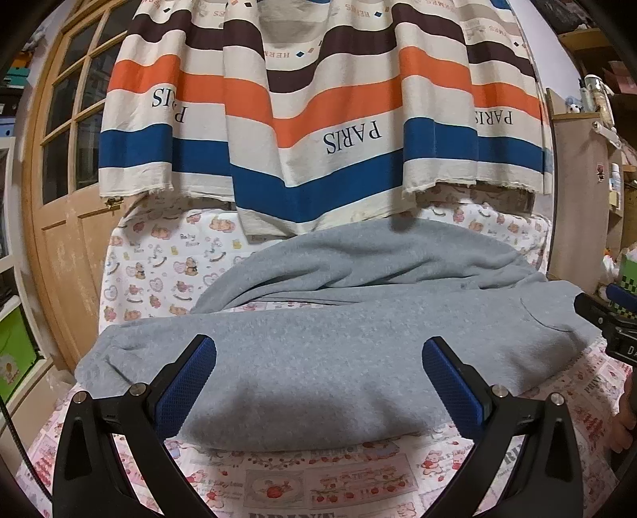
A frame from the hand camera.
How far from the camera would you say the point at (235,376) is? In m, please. 0.209 meters
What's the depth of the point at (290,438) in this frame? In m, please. 0.144 meters
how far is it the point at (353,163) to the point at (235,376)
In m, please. 0.352 meters
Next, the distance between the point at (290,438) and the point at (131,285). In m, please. 0.463 meters
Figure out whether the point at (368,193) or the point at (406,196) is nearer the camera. The point at (406,196)
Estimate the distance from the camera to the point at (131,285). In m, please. 0.405 meters
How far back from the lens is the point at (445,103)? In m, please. 0.309 meters
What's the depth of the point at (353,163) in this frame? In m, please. 0.378 meters
